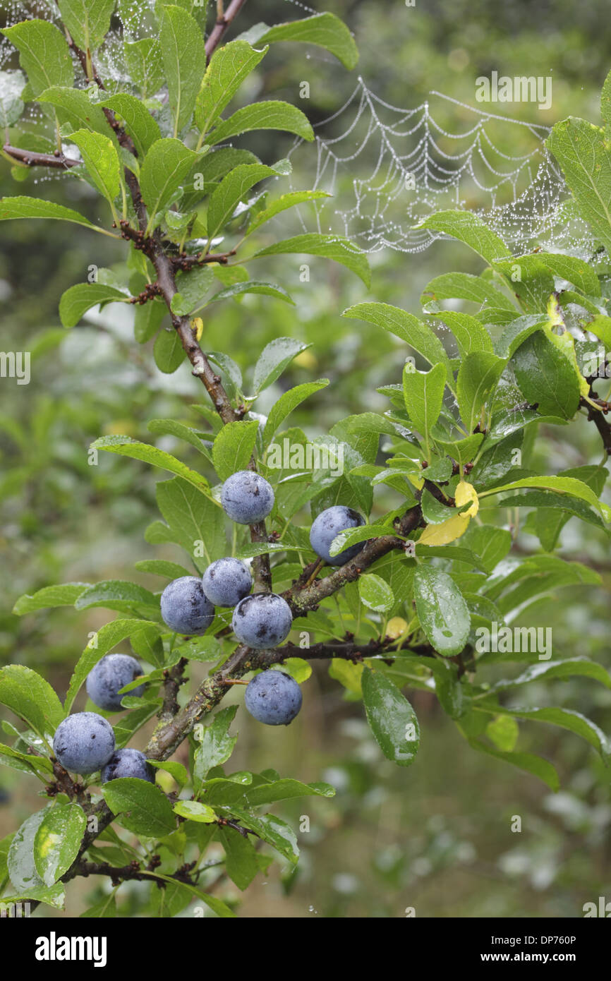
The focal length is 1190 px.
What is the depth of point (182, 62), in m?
0.250
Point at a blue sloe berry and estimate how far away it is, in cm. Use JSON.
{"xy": [113, 679], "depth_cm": 25.4}
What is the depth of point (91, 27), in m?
0.260
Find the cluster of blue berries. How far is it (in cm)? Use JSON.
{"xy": [194, 620], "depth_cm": 23.7}
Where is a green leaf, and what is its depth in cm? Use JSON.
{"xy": [266, 792], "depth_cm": 23.0}
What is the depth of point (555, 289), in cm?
24.6
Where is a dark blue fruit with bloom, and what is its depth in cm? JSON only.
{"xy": [83, 742], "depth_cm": 22.6}
